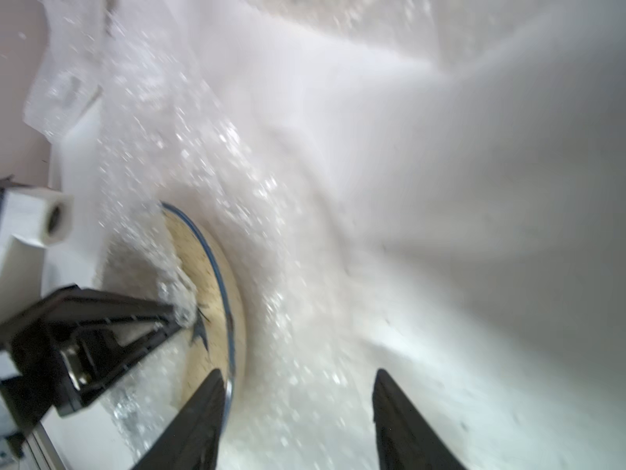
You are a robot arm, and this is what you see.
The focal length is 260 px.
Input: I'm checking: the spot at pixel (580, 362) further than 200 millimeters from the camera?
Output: no
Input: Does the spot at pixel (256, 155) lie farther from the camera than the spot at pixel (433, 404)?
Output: yes
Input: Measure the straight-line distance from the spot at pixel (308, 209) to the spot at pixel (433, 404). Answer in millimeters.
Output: 111
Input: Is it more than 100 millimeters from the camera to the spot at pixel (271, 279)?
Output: yes
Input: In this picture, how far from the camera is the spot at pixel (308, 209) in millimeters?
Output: 160
